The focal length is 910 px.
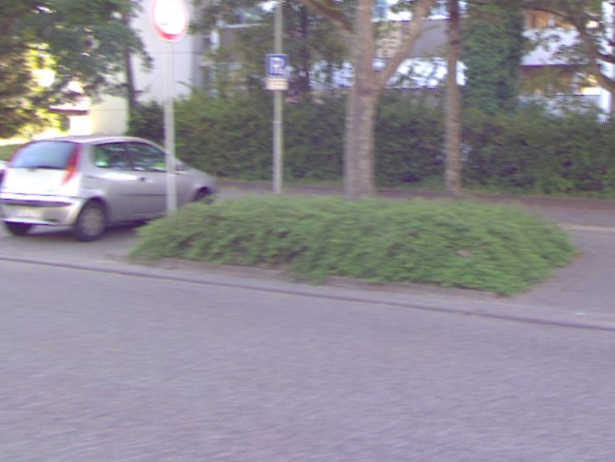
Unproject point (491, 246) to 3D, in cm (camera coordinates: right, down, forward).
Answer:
(196, 15, 968)

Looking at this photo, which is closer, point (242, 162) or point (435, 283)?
point (435, 283)

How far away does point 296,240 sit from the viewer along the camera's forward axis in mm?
10377

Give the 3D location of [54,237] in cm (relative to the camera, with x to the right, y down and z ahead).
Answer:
(-357, 7, 1328)

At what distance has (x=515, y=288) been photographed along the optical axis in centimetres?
921

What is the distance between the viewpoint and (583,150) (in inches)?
727

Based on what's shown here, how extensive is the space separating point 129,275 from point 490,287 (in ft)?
12.9

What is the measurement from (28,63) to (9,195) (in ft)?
123

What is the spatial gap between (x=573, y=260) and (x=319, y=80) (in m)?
13.3

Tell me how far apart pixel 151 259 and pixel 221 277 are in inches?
54.4

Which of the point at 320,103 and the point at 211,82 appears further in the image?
the point at 211,82

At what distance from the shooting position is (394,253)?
388 inches

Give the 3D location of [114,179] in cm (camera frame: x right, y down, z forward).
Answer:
(-277, -73, 1339)

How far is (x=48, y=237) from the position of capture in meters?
13.3

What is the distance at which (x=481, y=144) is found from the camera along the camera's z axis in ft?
64.6

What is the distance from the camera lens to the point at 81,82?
39.8 metres

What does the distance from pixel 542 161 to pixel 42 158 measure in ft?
34.2

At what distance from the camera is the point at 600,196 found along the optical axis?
699 inches

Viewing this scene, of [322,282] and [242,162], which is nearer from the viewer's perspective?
[322,282]

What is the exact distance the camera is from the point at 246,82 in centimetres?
2393

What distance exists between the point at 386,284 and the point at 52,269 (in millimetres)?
3893

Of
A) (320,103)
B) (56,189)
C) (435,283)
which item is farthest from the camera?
(320,103)

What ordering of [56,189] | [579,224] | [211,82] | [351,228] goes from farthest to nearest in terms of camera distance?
[211,82] > [579,224] > [56,189] > [351,228]
